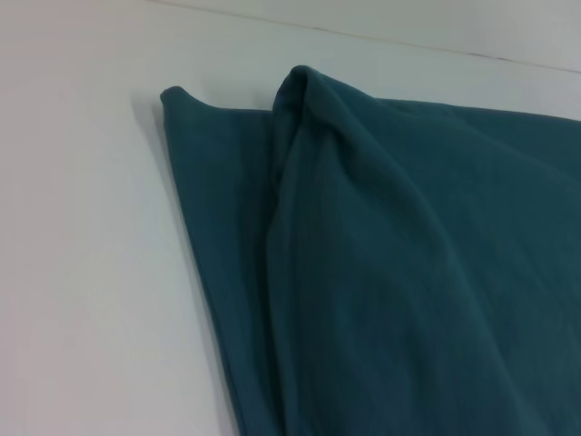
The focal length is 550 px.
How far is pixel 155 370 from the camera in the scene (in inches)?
7.81

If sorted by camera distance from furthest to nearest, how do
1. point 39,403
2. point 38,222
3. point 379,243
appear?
point 379,243, point 38,222, point 39,403

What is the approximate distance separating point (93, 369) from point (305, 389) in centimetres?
7.7

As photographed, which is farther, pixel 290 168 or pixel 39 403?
pixel 290 168

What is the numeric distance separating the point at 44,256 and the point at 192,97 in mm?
107

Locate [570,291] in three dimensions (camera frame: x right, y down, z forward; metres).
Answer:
(0.154, 0.037, 0.301)

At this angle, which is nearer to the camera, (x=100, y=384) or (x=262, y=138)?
(x=100, y=384)

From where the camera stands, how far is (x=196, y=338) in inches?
8.32

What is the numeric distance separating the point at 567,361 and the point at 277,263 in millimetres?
150

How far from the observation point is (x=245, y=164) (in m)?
0.269

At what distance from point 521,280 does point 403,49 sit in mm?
200

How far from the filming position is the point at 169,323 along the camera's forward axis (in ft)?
0.691

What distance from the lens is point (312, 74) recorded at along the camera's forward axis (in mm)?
271

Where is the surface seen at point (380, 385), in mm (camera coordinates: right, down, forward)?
(37, 64, 216)

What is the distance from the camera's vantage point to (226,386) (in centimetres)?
20.5

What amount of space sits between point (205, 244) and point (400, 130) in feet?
0.497

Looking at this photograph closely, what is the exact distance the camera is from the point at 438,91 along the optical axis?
0.389 m

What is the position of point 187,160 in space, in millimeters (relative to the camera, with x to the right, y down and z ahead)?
(-45, -29, 256)

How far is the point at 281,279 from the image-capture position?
236 mm

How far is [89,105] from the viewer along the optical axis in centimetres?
26.2

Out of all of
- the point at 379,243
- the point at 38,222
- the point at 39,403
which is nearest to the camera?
the point at 39,403

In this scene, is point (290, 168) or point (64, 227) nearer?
point (64, 227)

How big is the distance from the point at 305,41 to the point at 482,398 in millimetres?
245
